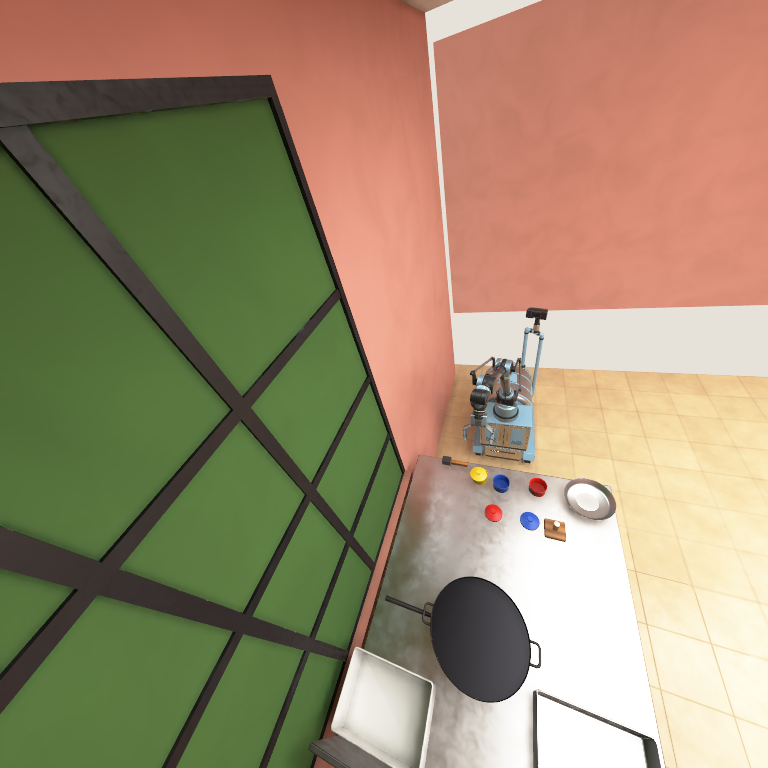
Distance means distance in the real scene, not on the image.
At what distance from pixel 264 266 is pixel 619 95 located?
3.99 m

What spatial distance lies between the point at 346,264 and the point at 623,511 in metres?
2.76

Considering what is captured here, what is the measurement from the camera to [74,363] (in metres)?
0.46

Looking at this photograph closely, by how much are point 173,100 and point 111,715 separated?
1.16 metres

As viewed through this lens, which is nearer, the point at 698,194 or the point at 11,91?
the point at 11,91

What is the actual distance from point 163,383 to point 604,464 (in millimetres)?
3203

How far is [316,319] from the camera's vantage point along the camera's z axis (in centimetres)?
101.6

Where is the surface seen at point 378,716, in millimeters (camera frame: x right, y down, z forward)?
(-23, 1397, 1229)

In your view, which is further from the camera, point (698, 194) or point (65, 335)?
point (698, 194)

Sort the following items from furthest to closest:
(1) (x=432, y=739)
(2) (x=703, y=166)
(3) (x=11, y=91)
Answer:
1. (2) (x=703, y=166)
2. (1) (x=432, y=739)
3. (3) (x=11, y=91)

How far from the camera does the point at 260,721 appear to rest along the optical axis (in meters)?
0.91

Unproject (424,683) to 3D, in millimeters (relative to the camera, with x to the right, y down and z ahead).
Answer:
(176, 1299, 1268)

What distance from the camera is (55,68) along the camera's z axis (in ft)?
1.36

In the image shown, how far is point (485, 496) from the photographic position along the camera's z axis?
5.858 ft

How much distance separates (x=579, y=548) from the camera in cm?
149.3

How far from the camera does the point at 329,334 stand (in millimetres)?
1114

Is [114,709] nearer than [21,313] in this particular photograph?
No

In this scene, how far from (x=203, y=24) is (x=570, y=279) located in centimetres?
450.9

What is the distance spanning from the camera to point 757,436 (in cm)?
247.1

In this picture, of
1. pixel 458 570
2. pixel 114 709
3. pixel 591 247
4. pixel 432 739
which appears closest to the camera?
pixel 114 709

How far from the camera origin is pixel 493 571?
4.937ft

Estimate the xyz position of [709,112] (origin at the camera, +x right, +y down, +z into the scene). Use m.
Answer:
(2.948, -2.459, 2.647)

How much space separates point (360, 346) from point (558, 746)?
169.5cm
